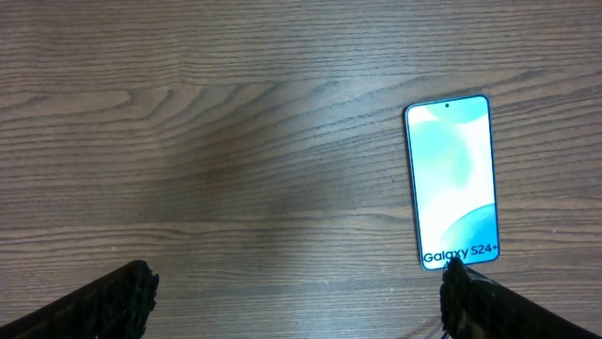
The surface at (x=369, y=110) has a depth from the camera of 27.8 cm.
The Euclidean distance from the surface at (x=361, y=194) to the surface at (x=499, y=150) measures 13.6 cm.
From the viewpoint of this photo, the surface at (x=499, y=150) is 28.5 cm away.
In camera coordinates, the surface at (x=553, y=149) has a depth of 28.6 cm.
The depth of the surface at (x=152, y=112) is 27.5 cm.
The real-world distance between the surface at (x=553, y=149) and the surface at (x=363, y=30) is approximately 21.1 cm.
